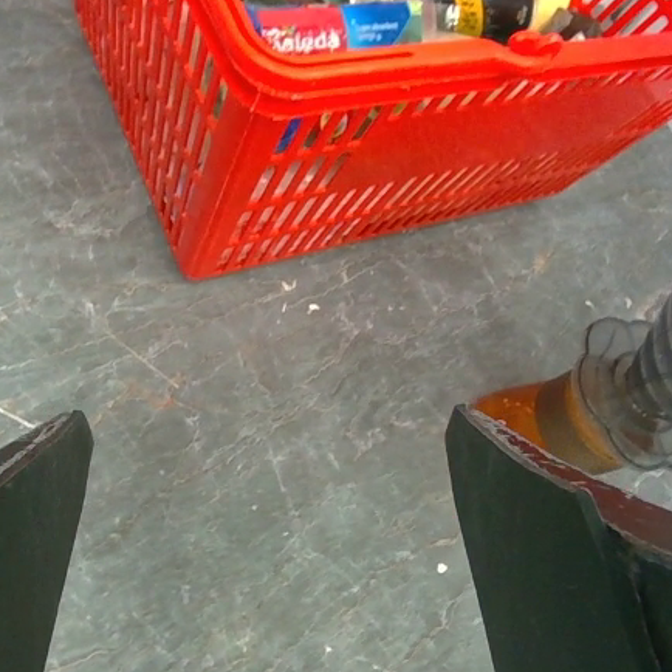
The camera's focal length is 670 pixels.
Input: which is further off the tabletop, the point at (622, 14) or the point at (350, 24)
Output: The point at (350, 24)
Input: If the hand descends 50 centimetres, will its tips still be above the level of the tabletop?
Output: No
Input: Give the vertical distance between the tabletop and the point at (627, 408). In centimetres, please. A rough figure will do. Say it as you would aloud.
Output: Fourteen centimetres
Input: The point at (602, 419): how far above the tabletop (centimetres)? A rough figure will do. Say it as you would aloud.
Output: Thirteen centimetres
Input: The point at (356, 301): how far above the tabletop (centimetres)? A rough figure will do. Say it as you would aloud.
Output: Zero centimetres
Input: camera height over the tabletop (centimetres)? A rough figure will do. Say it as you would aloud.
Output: Forty-two centimetres
